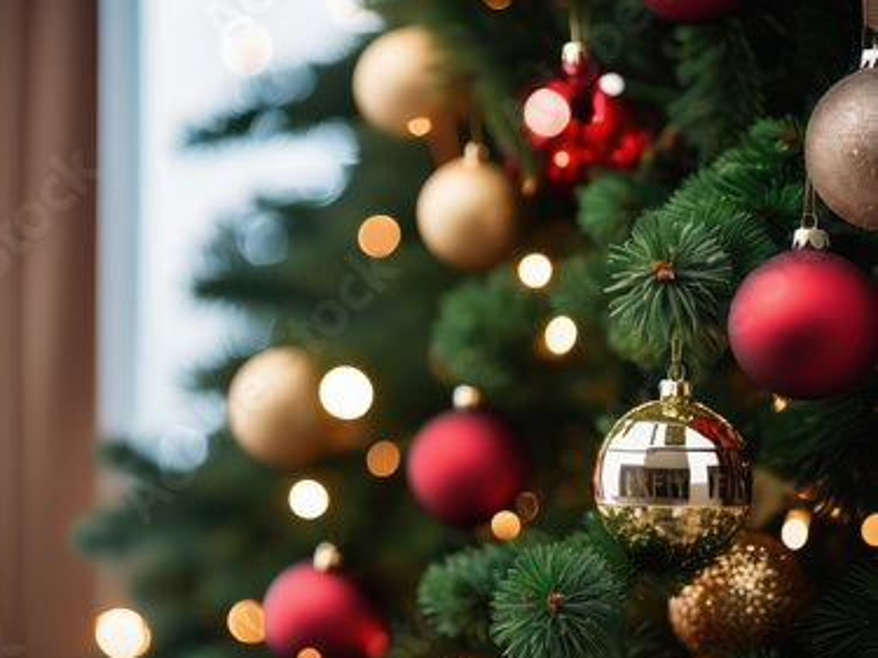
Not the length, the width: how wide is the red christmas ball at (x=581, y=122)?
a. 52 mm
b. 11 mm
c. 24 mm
a. 52 mm
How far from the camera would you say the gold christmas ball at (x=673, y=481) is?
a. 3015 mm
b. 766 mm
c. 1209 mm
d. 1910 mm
b. 766 mm
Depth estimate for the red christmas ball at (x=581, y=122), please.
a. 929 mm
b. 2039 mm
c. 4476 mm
a. 929 mm
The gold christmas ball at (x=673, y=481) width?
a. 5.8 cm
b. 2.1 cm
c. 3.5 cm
a. 5.8 cm
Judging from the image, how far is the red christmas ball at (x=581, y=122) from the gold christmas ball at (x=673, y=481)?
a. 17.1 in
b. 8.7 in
b. 8.7 in
